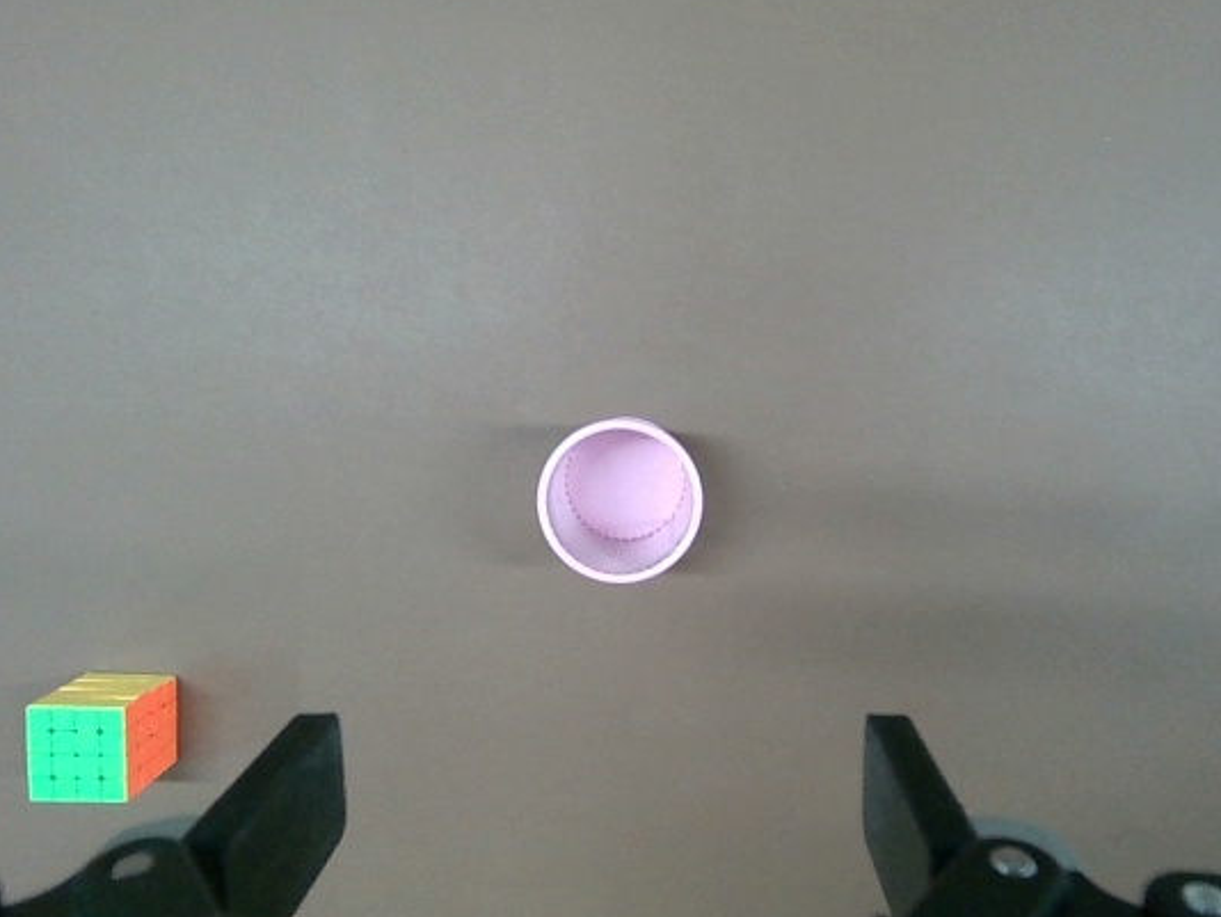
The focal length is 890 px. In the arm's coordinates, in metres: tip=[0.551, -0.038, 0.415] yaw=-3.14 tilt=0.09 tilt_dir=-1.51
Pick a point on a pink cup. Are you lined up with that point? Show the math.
Pink cup: pixel (620, 499)
Going straight down, the gripper lands at: (648, 541)
Error right in the image ≈ -0.019 m
Error up in the image ≈ 0.024 m
Image right, in the arm's axes = (cos(yaw), sin(yaw)) = (cos(-3.14), sin(-3.14)) = (-1.000, -0.002)
Image up, in the arm's axes = (-sin(yaw), cos(yaw)) = (0.002, -1.000)
Move = error right * image right + error up * image up = -0.019 * (-1.000, -0.002) + 0.024 * (0.002, -1.000) = (0.019, -0.024) m
Goal = tip + move = (0.551, -0.038) + (0.019, -0.024) = (0.570, -0.062) m
Distance to move = sqrt(0.019^2 + (-0.024)^2) = 0.031 m
Lined up (within 0.02 m)? 0.031 >= 0.02, so no
